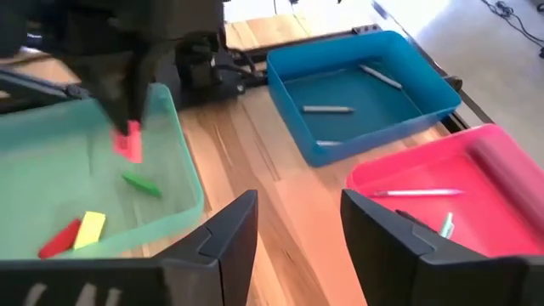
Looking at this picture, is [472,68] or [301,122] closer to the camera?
[301,122]

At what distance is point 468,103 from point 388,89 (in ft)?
5.488

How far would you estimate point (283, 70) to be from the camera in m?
0.454

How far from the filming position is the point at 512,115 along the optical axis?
5.842 feet

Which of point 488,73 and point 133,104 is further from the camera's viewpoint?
point 488,73

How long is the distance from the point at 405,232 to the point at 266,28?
1.834ft

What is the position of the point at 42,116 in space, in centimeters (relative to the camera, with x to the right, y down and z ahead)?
(-28.7, -4.6, 33.3)

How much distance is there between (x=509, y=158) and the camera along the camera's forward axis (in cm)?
38.9

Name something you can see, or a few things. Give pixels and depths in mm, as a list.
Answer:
- red eraser (129,142): 227 mm

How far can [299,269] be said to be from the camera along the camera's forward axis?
32.4 centimetres

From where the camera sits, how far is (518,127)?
1.726m

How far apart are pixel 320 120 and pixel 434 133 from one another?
0.199 m

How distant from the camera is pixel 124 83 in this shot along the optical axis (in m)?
0.189

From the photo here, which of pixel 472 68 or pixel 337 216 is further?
pixel 472 68

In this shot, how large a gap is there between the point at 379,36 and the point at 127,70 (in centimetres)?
44.3

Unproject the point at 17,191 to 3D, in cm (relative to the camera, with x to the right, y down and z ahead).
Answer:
(-31.3, 4.6, 32.9)

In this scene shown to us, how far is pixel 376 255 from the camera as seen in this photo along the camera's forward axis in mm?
77

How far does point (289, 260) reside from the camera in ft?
1.075
